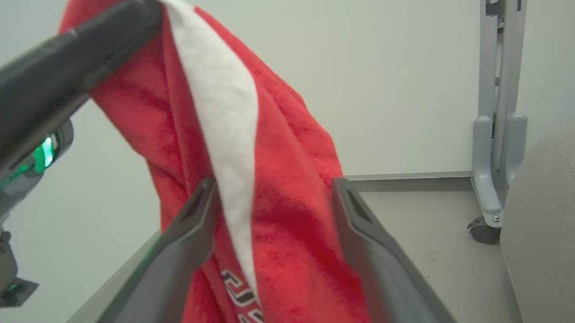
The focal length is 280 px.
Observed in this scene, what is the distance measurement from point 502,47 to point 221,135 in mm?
752

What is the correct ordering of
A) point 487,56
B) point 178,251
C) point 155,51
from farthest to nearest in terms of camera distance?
1. point 487,56
2. point 155,51
3. point 178,251

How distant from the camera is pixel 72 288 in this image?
26.66 inches

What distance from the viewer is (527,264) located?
390 mm

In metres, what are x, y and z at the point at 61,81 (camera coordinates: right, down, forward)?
(-0.065, -0.023, 0.074)

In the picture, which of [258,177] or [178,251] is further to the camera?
[258,177]

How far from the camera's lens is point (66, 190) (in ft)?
2.191

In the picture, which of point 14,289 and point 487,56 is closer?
point 14,289

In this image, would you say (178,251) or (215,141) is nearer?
(178,251)

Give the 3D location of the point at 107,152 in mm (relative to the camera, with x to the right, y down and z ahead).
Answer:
(-521, -25, 763)

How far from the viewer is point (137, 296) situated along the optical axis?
0.058m

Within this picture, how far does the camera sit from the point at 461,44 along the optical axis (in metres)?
0.640

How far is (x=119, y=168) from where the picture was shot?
2.613 ft

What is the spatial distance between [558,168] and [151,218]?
0.969 metres

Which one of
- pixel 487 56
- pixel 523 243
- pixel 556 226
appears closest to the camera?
pixel 556 226

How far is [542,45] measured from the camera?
1.940 feet

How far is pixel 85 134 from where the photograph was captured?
710 millimetres

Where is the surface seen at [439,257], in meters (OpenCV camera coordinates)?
(0.343, 0.219, 0.654)

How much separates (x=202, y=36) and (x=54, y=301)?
34.64 inches

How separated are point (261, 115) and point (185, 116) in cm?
2.8

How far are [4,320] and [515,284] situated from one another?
3.289ft

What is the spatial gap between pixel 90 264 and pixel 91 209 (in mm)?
153

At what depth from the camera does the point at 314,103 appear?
0.815 meters
